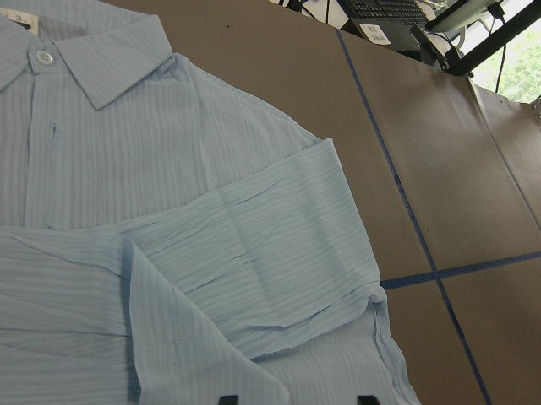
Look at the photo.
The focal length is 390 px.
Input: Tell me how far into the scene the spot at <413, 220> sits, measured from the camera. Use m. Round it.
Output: about 0.50 m
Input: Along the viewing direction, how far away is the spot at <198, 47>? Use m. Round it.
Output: about 0.41 m
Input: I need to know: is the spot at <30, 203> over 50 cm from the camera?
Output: nope
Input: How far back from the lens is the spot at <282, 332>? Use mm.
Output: about 309 mm
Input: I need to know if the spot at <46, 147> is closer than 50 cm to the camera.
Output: yep
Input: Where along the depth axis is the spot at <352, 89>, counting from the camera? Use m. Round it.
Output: about 0.56 m
